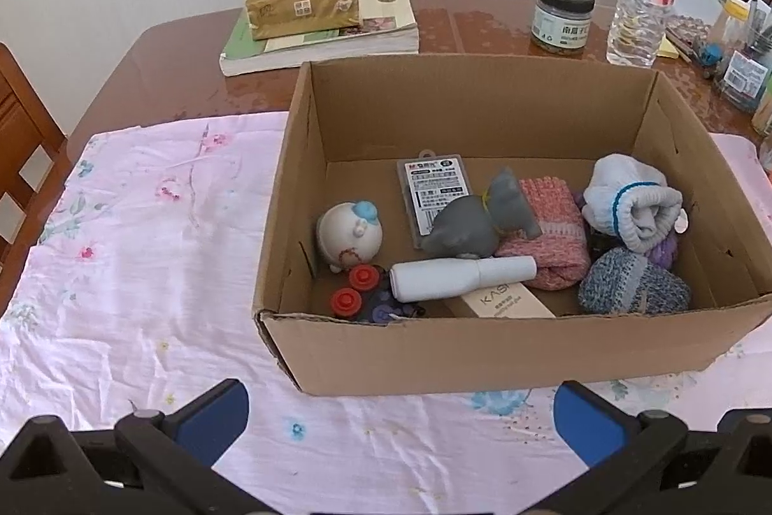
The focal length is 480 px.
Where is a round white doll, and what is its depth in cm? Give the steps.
Location: (351, 233)
Opposite edges: (317, 244), (381, 224)
Size in the image = √((381 - 317)² + (244 - 224)²) = 67 px
Actual size ≈ 4.6 cm
Depth = focal length · actual size / size in the image = 480 · 4.6 / 67 = 33.0 cm
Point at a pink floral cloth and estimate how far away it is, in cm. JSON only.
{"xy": [118, 303], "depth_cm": 32.9}
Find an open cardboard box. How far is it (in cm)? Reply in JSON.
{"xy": [471, 361], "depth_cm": 23.9}
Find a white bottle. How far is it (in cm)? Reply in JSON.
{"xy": [462, 278], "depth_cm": 29.2}
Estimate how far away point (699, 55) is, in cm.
54.0
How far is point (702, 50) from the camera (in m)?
0.53
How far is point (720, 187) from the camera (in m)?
0.27
